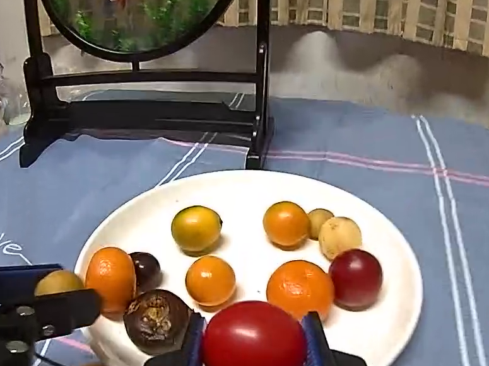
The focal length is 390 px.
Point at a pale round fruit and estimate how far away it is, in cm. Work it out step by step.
Position in the image: (341, 234)
Opposite edges: (319, 244), (358, 226)
Size in pixels = sqrt((358 - 319)^2 + (244 - 226)^2) = 43 px
Real size: about 3.5 cm
Depth = focal length * real size / size in pixels = 390 * 3.5 / 43 = 31.7 cm
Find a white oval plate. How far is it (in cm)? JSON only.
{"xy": [375, 333], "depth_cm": 25.0}
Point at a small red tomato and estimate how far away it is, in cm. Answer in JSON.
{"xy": [253, 344], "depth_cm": 10.2}
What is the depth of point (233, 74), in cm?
45.1
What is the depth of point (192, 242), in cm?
31.0
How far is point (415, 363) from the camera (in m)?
0.234
